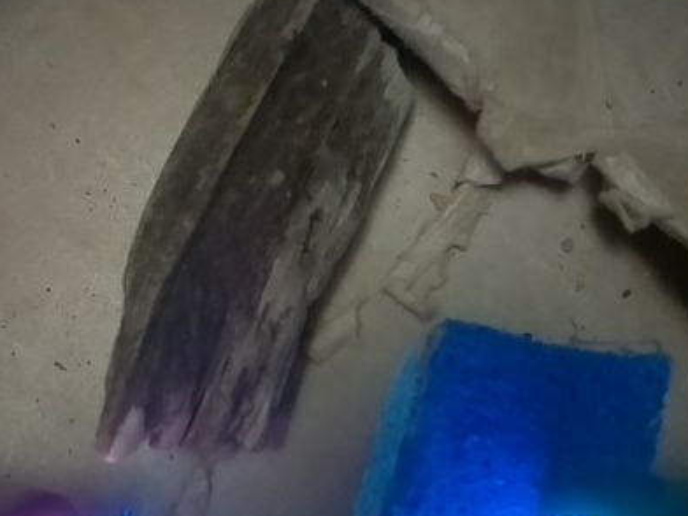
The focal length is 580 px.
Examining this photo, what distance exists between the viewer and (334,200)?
0.072 m

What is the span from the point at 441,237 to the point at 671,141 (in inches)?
1.48

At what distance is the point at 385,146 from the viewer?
77mm

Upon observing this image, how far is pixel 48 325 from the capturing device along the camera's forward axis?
7.2 cm

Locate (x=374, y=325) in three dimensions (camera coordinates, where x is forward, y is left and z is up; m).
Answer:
(0.078, -0.004, -0.009)

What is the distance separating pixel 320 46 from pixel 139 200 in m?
0.030

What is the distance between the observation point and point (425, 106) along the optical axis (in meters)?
0.084

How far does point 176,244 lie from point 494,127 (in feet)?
0.148

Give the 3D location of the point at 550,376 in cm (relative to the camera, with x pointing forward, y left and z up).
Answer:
(7.1, -2.5, -1.4)

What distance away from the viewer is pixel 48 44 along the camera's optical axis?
7.8 centimetres

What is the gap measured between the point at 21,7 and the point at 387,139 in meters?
0.054

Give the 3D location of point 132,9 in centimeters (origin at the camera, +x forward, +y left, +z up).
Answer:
(8.1, 2.9, 3.5)

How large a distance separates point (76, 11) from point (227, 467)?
0.066 meters

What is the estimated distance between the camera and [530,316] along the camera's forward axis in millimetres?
81

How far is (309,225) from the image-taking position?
2.73 inches

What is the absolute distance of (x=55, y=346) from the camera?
7.1cm

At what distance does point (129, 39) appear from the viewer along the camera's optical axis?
0.262 ft

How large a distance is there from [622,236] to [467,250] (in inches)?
0.91
